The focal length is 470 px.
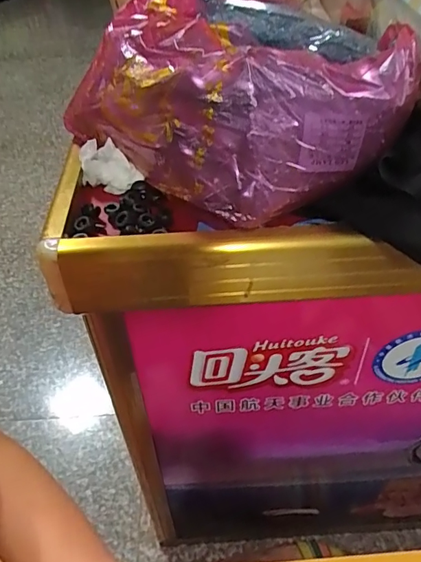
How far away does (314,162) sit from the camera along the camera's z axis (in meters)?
0.335

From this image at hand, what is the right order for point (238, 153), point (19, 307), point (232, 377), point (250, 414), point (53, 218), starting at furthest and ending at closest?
point (19, 307) > point (250, 414) > point (232, 377) > point (53, 218) > point (238, 153)

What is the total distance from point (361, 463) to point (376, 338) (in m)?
0.263

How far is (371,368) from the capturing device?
0.484 m

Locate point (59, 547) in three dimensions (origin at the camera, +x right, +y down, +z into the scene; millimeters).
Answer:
(-94, 164, 295)

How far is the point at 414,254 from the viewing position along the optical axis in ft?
1.038

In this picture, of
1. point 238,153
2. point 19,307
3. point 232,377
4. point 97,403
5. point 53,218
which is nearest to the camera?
point 238,153

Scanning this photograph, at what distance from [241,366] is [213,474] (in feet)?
0.804

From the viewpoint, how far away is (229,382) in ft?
1.608

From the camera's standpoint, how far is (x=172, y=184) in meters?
0.393

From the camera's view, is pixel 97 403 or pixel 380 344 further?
pixel 97 403

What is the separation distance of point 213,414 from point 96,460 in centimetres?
48.2

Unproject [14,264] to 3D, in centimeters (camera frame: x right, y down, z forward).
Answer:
(-52.7, -4.5, 125.2)

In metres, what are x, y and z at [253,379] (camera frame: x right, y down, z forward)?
(0.045, 0.102, 0.488)

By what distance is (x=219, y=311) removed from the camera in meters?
0.402

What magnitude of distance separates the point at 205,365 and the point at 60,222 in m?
0.198

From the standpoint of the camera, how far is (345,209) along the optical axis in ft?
1.234

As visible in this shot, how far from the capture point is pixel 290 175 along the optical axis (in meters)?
0.337

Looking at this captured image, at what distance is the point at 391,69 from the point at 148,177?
0.212m

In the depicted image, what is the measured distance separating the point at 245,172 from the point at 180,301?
11.6 centimetres

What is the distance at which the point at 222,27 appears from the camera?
350 mm

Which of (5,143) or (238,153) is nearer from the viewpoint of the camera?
(238,153)
